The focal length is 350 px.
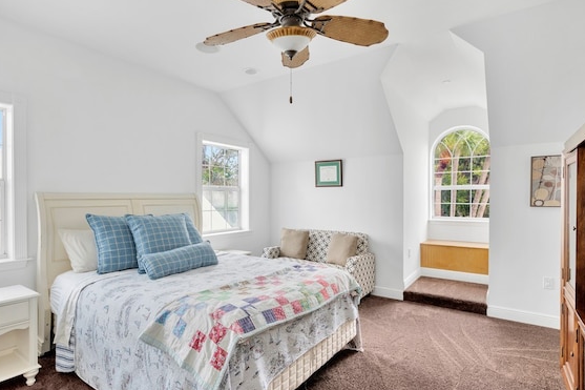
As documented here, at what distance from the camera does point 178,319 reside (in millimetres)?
1877

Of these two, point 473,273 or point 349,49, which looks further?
point 473,273

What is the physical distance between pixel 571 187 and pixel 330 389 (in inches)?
78.4

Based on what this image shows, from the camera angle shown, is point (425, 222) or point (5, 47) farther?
point (425, 222)

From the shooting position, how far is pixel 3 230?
272cm

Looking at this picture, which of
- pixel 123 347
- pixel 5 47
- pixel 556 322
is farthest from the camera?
pixel 556 322

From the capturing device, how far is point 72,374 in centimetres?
246

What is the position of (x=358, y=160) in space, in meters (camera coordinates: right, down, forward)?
(0.90, -0.47, 4.78)

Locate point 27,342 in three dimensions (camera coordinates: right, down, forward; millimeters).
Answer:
(-1877, 1042, 2385)

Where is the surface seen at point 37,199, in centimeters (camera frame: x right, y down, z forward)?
(-213, 3, 281)

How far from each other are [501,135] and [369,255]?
6.57 ft

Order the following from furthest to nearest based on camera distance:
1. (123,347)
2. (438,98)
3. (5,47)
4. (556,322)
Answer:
(438,98) → (556,322) → (5,47) → (123,347)

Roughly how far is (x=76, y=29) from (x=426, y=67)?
335 cm

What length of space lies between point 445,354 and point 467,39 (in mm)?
2656

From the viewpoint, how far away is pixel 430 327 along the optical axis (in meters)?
3.54

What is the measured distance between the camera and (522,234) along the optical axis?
3.65m

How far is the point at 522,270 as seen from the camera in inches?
144

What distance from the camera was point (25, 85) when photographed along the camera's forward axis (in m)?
2.79

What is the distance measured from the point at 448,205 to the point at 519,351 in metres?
2.77

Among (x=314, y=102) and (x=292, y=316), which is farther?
(x=314, y=102)

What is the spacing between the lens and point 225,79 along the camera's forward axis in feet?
13.4

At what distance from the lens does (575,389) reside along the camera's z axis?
2.06 m

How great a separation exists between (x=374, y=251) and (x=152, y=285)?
3.08m
